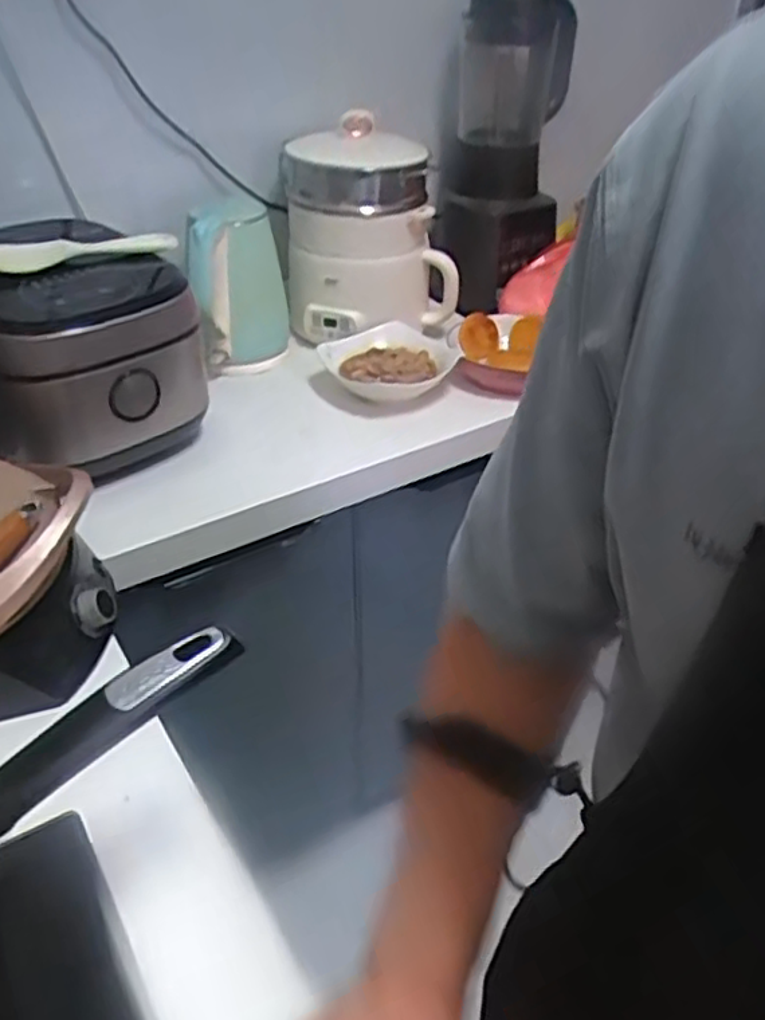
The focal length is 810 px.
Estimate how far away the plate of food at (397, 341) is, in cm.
113.2
